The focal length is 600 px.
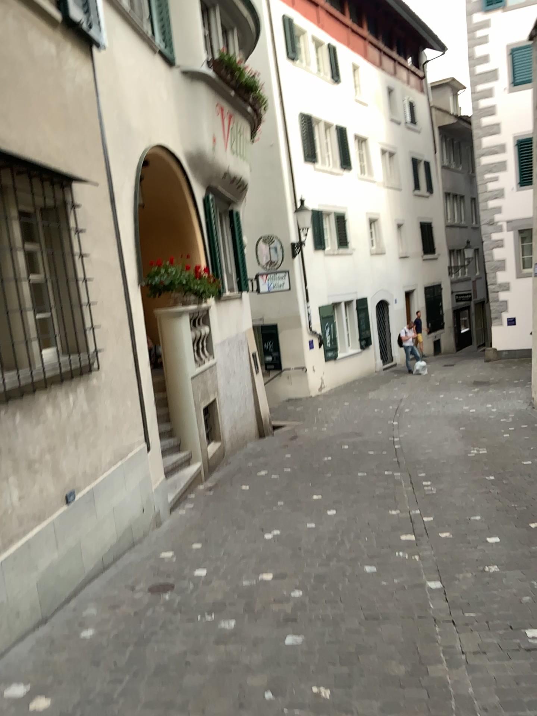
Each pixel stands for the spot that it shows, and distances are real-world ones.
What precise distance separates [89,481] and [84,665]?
1.56 m

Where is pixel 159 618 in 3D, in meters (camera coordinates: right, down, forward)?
(-0.67, 1.61, 3.67)

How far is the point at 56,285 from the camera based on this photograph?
168 inches

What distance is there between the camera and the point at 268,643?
3246mm

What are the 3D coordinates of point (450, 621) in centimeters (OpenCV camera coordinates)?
(101, 149, 336)

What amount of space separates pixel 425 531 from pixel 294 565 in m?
1.19

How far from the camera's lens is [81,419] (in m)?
4.46

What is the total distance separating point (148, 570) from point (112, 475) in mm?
825

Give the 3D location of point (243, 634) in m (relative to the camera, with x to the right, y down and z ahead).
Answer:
(-0.15, 1.57, 3.36)

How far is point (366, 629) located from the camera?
3.34 m

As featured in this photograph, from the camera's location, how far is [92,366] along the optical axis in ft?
15.4

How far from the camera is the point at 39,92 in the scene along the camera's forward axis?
433 centimetres

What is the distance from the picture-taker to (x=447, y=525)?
16.3 ft

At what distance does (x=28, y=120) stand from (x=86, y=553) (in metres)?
3.09

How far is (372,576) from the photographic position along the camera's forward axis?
409 cm

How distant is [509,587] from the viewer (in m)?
3.72
